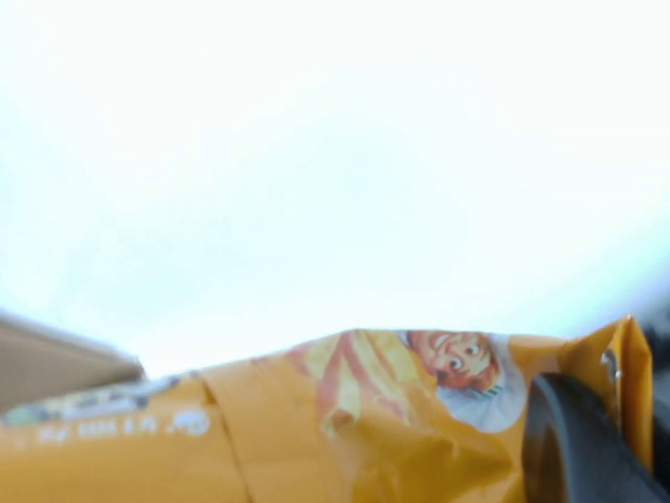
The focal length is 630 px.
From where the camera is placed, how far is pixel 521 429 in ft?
0.39

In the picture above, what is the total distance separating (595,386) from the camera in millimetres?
103

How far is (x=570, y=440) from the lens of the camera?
86 mm

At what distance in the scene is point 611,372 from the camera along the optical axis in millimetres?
98

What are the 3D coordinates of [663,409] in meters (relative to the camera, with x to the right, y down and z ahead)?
(0.049, 0.022, 0.095)

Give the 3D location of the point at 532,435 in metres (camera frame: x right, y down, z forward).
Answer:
(0.035, 0.030, 0.110)

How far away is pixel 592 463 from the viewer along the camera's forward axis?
0.08 m

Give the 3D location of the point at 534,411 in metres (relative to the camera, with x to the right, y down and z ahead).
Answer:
(0.035, 0.026, 0.109)

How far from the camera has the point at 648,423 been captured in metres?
0.09

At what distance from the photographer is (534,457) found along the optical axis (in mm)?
107

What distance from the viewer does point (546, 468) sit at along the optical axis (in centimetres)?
9.9

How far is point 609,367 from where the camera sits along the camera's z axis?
0.324 ft
